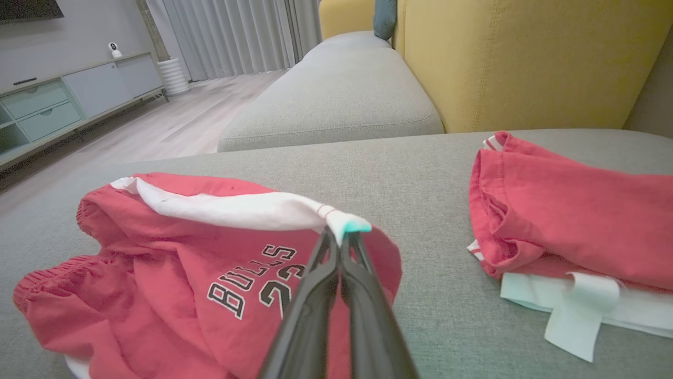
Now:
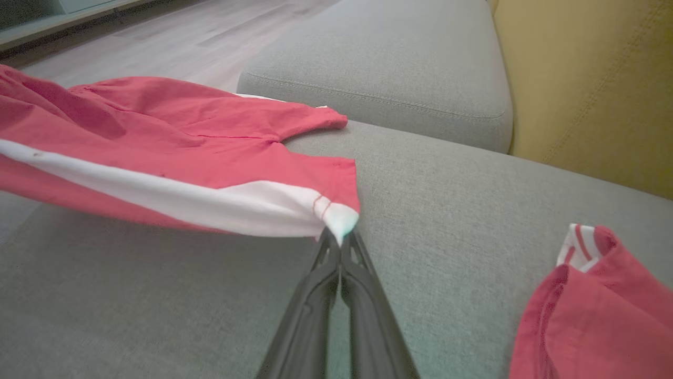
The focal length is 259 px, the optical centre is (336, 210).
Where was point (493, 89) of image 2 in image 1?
[418, 101]
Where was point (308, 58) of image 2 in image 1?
[271, 115]
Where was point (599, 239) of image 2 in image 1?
[499, 138]
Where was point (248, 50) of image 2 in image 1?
[210, 135]
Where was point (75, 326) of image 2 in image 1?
hidden
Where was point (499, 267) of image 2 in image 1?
[450, 181]
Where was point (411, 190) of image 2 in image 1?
[378, 162]
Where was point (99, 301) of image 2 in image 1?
hidden
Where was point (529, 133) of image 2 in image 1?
[455, 122]
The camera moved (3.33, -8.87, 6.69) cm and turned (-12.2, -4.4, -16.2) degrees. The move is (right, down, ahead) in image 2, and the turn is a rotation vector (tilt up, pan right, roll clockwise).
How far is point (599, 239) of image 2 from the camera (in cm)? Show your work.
Match in image 1: (499, 138)
Lens distortion: too large to triangulate
Depth ≈ 15.8 cm
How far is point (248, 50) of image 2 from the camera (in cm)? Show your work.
Match in image 1: (210, 135)
Lens distortion: small
With the camera's turn undone = (210, 135) rotated by (12.2, 4.4, 16.2) degrees = (257, 41)
Disparity in x = 257 − 248 = 9 px, too small to triangulate
Depth ≈ 150.4 cm
